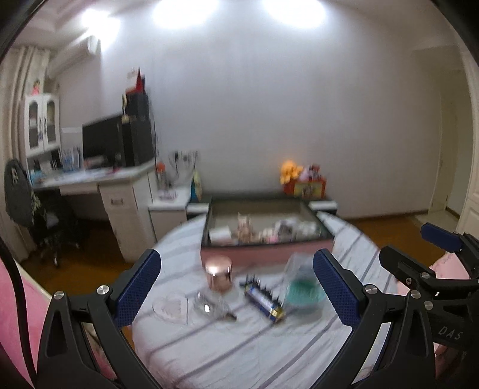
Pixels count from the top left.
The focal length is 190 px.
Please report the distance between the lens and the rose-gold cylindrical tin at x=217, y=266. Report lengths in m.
0.288 meters
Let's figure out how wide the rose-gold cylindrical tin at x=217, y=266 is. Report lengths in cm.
4.0 centimeters
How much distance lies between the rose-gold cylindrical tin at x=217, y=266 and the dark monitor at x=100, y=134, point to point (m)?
1.649 meters
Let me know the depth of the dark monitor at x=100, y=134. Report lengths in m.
1.249 meters
